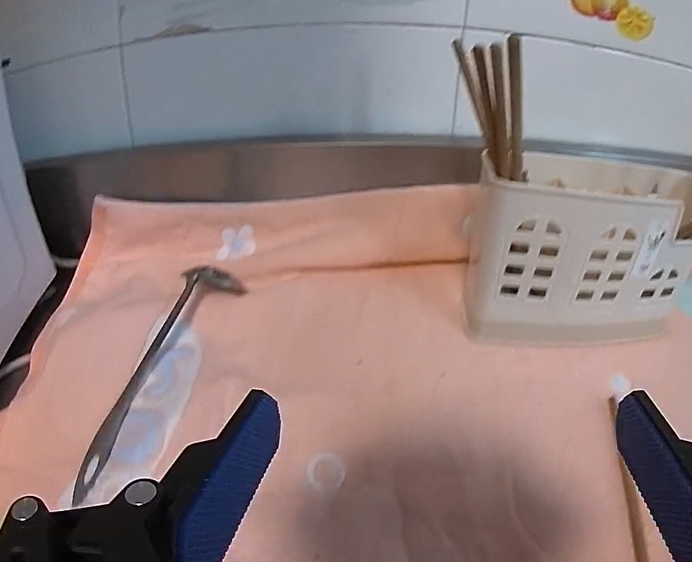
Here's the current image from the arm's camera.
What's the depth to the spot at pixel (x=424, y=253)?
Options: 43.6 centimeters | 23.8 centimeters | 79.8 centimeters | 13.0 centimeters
43.6 centimeters

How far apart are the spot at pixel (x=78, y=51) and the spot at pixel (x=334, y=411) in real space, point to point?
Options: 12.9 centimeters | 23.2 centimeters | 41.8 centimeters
41.8 centimeters

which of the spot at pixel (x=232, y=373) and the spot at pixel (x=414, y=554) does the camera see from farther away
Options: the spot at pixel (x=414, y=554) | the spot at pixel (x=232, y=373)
the spot at pixel (x=232, y=373)

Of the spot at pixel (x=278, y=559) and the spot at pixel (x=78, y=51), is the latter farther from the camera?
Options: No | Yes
Yes

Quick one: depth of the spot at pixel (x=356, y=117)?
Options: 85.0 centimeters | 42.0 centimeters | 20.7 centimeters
42.0 centimeters

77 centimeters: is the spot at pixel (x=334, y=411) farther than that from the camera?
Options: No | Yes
No

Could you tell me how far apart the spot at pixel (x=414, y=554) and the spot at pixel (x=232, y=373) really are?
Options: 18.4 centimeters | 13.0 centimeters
18.4 centimeters

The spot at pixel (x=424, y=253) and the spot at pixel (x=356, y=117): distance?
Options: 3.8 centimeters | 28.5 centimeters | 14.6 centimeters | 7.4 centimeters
14.6 centimeters

